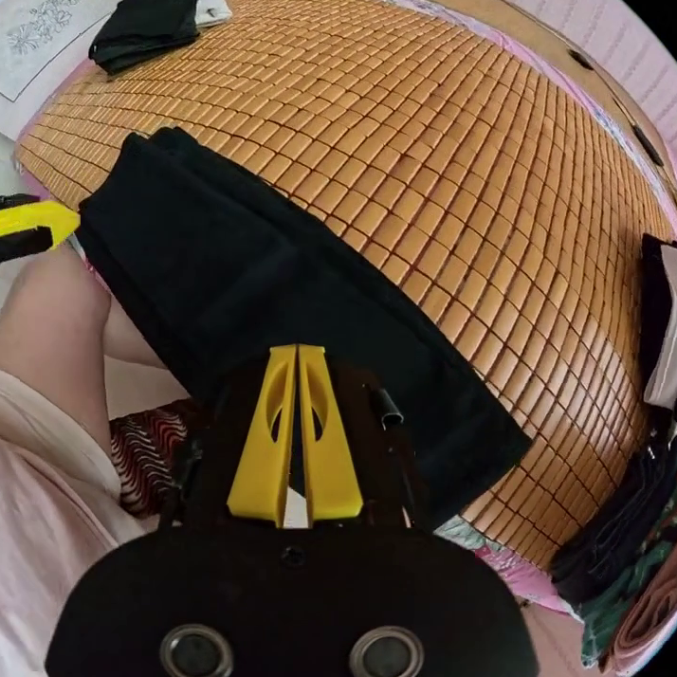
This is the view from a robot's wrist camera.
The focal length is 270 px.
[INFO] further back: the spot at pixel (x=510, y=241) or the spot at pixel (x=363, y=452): The spot at pixel (x=510, y=241)
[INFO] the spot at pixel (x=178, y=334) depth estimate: 23.5 cm
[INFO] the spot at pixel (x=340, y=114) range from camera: 26.6 cm
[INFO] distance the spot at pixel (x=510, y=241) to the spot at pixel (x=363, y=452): 28.8 cm
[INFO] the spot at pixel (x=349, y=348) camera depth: 23.4 cm
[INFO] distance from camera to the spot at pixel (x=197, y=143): 25.2 cm
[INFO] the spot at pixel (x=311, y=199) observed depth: 25.1 cm
